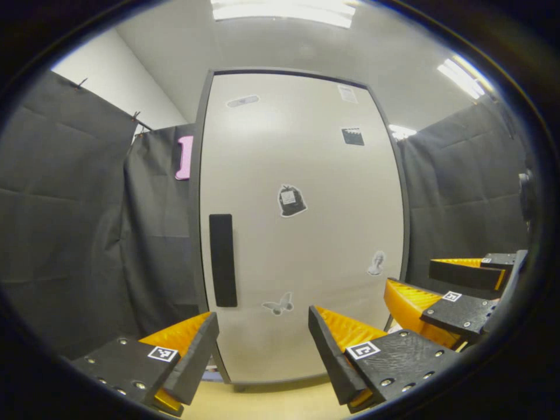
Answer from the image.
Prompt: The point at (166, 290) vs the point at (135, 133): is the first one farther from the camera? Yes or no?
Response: no

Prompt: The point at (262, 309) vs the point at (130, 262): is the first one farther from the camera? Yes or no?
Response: no

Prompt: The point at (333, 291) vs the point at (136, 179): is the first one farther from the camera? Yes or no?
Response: no

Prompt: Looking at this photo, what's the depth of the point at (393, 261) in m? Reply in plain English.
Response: That's 0.301 m.

